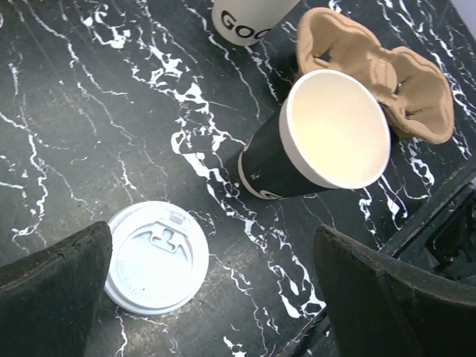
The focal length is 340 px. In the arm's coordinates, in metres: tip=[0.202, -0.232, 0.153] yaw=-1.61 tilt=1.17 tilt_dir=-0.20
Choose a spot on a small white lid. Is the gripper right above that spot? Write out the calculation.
Small white lid: pixel (160, 261)
Spot straight below the gripper: (153, 252)
Error right in the picture ≈ 0.005 m
Error up in the picture ≈ -0.008 m
Picture right, in the arm's axes = (cos(yaw), sin(yaw)) = (cos(-1.61), sin(-1.61)) = (-0.039, -0.999)
Picture up, in the arm's axes = (-sin(yaw), cos(yaw)) = (0.999, -0.039)
Move = error right × picture right + error up × picture up = 0.005 × (-0.039, -0.999) + (-0.008) × (0.999, -0.039) = (-0.008, -0.005) m
Goal = tip + move = (0.202, -0.232) + (-0.008, -0.005) = (0.194, -0.237) m
Distance to move = √((-0.008)² + (-0.005)²) = 0.009 m
Lined up (within 0.02 m)? 0.009 < 0.02, so yes
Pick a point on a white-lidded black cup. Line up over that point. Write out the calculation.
White-lidded black cup: pixel (294, 161)
Spot straight below the gripper: (153, 252)
Error right in the picture ≈ 0.074 m
Error up in the picture ≈ 0.056 m
Picture right, in the arm's axes = (cos(yaw), sin(yaw)) = (cos(-1.61), sin(-1.61)) = (-0.039, -0.999)
Picture up, in the arm's axes = (-sin(yaw), cos(yaw)) = (0.999, -0.039)
Move = error right × picture right + error up × picture up = 0.074 × (-0.039, -0.999) + 0.056 × (0.999, -0.039) = (0.053, -0.076) m
Goal = tip + move = (0.202, -0.232) + (0.053, -0.076) = (0.255, -0.308) m
Distance to move = √(0.053² + (-0.076)²) = 0.093 m
Lined up before the move (within 0.02 m)? 0.093 ≥ 0.02, so no
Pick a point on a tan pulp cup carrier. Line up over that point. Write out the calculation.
Tan pulp cup carrier: pixel (405, 81)
Spot straight below the gripper: (153, 252)
Error right in the picture ≈ 0.292 m
Error up in the picture ≈ 0.213 m
Picture right, in the arm's axes = (cos(yaw), sin(yaw)) = (cos(-1.61), sin(-1.61)) = (-0.039, -0.999)
Picture up, in the arm's axes = (-sin(yaw), cos(yaw)) = (0.999, -0.039)
Move = error right × picture right + error up × picture up = 0.292 × (-0.039, -0.999) + 0.213 × (0.999, -0.039) = (0.201, -0.300) m
Goal = tip + move = (0.202, -0.232) + (0.201, -0.300) = (0.403, -0.532) m
Distance to move = √(0.201² + (-0.300)²) = 0.361 m
Lined up before the move (within 0.02 m)? 0.361 ≥ 0.02, so no
